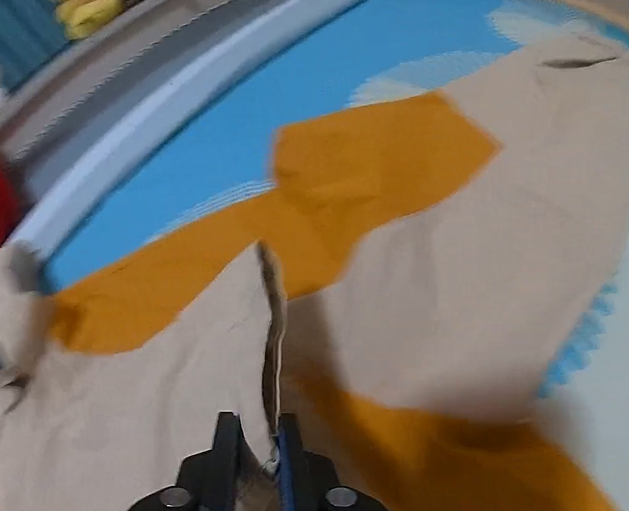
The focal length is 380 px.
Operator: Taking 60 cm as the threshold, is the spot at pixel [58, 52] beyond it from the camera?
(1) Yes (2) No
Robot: (1) Yes
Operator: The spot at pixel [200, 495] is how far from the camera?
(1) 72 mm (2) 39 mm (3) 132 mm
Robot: (1) 72 mm
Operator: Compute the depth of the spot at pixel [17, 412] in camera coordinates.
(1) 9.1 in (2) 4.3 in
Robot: (1) 9.1 in
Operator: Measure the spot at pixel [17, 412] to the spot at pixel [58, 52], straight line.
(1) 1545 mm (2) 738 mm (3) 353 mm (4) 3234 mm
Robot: (1) 1545 mm
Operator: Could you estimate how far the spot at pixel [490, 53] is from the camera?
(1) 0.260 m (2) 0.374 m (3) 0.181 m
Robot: (2) 0.374 m
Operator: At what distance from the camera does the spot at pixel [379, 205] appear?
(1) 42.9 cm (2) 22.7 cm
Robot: (2) 22.7 cm
